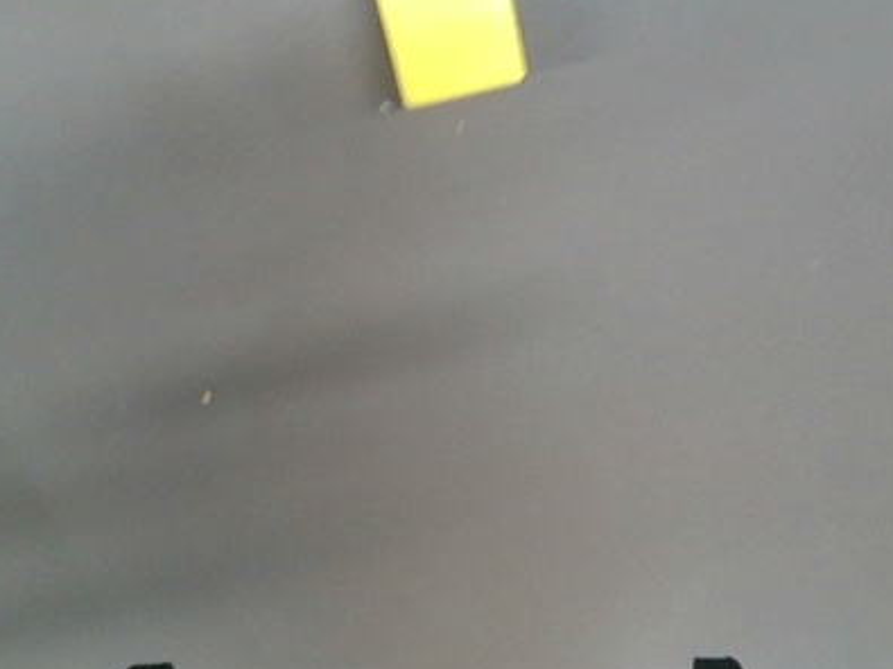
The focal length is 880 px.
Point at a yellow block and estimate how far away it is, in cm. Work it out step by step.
Pixel: (451, 16)
Edges: (388, 44), (516, 14)
Apparent size = √((516 − 388)² + (44 − 14)²) = 131 px
Physical size ≈ 5.2 cm
Distance = focal length × physical size ÷ apparent size = 880 × 5.2 ÷ 131 = 34.9 cm
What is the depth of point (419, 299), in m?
0.437
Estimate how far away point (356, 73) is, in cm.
39.3
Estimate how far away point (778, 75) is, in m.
0.404
